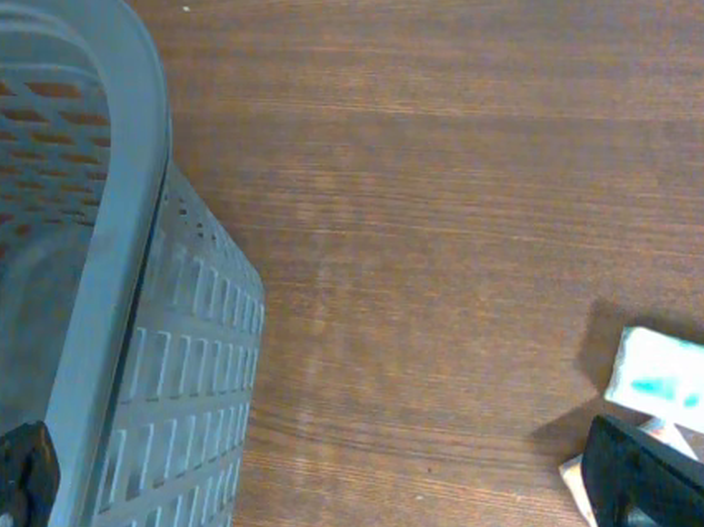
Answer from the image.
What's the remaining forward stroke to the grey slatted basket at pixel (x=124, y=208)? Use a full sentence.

The grey slatted basket at pixel (x=124, y=208) lies ahead of the gripper tips, along the gripper axis, by 0.072 m.

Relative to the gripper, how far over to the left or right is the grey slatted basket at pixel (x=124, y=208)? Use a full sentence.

The off-center distance of the grey slatted basket at pixel (x=124, y=208) from the gripper centerline is 0.056 m left.

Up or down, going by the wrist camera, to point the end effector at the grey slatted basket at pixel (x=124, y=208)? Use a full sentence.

To face the grey slatted basket at pixel (x=124, y=208) head-on, the arm should shift in its camera frame up.

